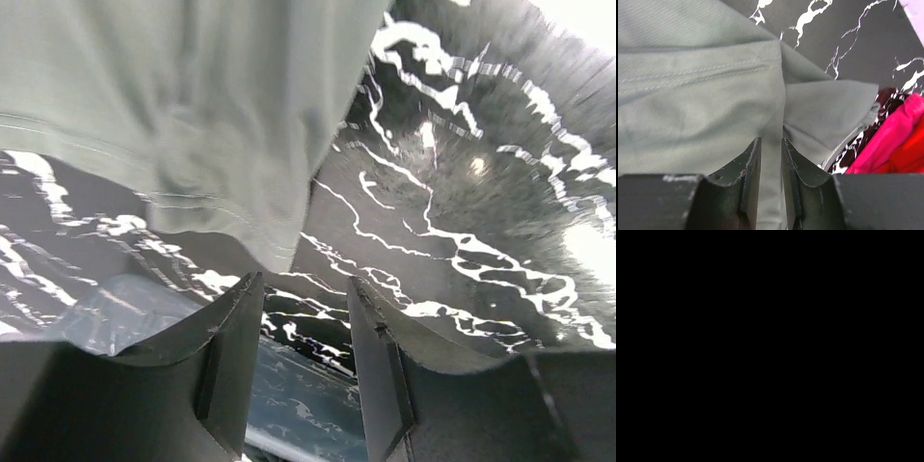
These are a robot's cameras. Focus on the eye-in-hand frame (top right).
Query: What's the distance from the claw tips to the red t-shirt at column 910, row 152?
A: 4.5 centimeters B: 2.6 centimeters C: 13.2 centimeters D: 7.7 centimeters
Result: C
